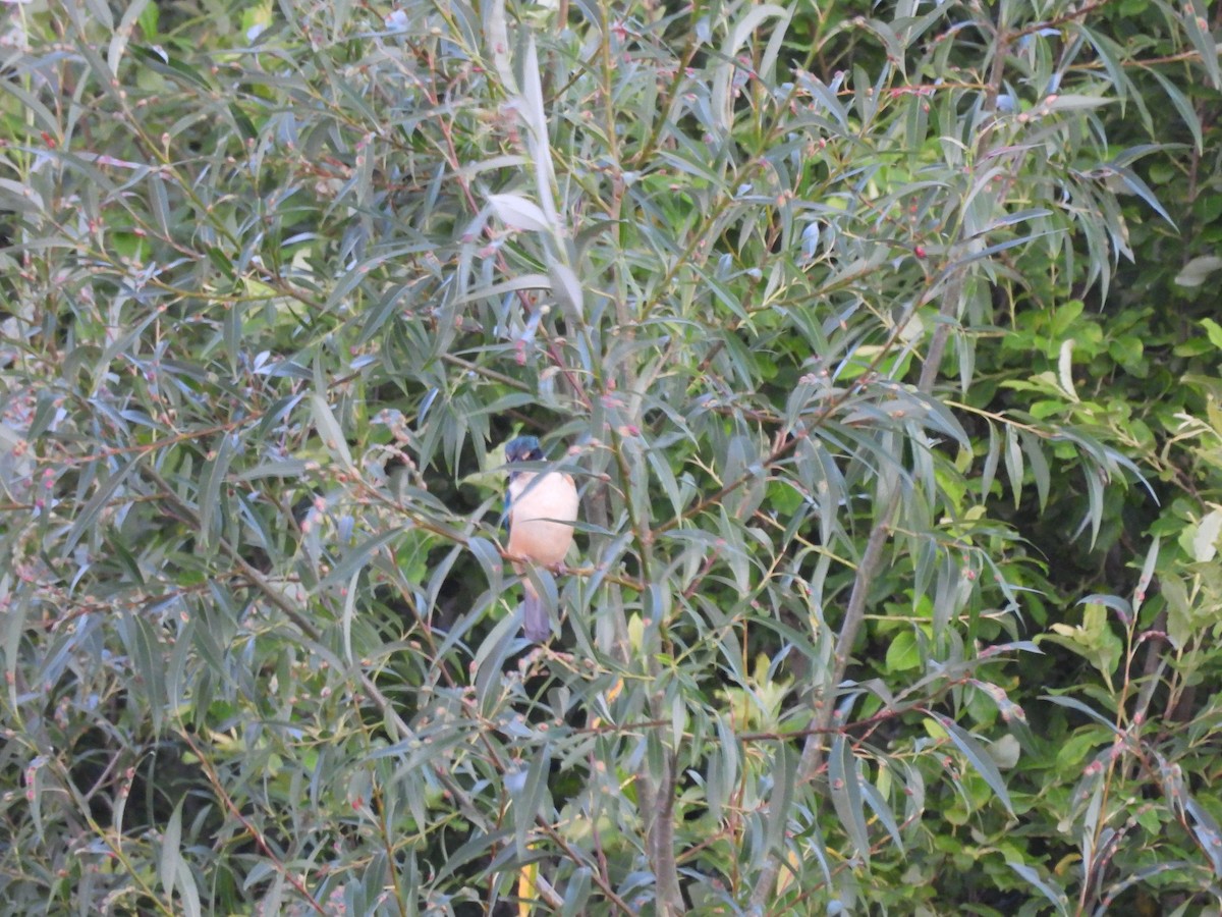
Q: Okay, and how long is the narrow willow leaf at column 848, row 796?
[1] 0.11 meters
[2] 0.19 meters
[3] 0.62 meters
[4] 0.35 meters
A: [1] 0.11 meters
